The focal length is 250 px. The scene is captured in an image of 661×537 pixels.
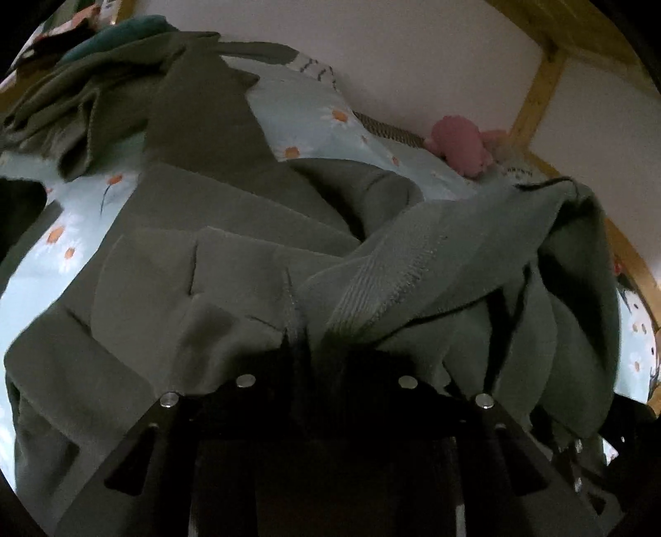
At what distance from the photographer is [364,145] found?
0.37 meters

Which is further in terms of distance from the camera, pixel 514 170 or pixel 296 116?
pixel 514 170

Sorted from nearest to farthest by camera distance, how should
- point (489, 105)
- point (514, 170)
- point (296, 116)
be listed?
1. point (296, 116)
2. point (514, 170)
3. point (489, 105)

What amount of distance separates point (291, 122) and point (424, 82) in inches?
33.84

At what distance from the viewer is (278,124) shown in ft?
0.95

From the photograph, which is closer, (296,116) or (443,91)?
(296,116)

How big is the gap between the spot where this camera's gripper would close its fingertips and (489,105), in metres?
1.30

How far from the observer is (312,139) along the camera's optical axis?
1.030ft

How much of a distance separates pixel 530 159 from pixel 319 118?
3.637 feet

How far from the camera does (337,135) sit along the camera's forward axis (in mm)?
335

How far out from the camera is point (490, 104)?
795 mm

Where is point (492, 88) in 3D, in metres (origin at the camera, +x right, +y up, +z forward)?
(0.749, 0.863, 0.733)

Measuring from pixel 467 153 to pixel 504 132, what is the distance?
24.06 inches

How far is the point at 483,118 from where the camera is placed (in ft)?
2.79

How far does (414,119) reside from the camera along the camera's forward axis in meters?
0.88

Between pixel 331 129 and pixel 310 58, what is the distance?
2.296 feet

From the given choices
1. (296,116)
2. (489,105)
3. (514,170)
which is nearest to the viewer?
(296,116)

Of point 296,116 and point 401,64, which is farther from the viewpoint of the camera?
point 401,64

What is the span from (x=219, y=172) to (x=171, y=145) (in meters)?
0.07

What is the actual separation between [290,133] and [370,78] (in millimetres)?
767

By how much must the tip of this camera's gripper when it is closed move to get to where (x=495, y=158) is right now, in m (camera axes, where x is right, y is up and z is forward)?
(0.572, 0.442, 0.535)

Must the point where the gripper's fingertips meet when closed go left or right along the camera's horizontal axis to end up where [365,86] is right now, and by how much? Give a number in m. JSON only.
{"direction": "right", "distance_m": 0.144}

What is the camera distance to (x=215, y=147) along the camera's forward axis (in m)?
0.23

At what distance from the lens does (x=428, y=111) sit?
0.85 meters

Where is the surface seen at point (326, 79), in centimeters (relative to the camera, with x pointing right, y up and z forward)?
(-0.5, 72.5, 72.7)

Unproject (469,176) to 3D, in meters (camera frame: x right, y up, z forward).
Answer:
(0.427, 0.306, 0.647)
